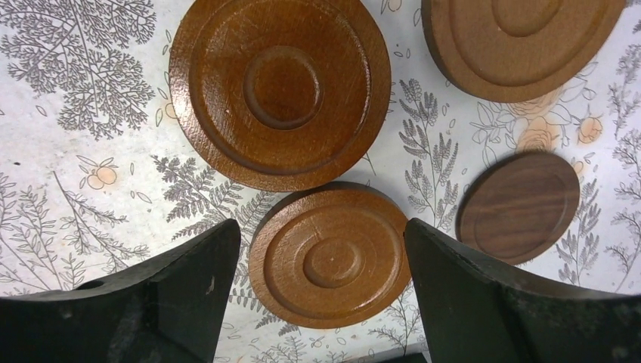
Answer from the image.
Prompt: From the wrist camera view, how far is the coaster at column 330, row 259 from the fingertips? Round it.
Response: The distance separating the coaster at column 330, row 259 from the fingertips is 0.07m.

